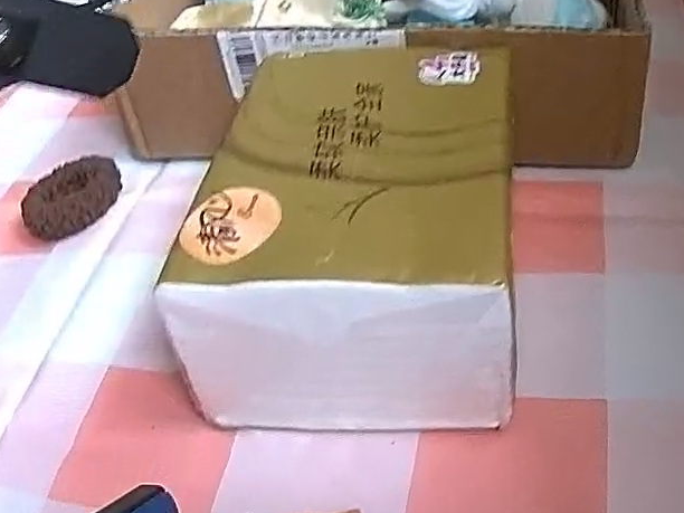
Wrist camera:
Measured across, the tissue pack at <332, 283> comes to 9.3 centimeters.
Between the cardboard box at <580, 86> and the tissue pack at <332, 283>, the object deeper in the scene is the cardboard box.
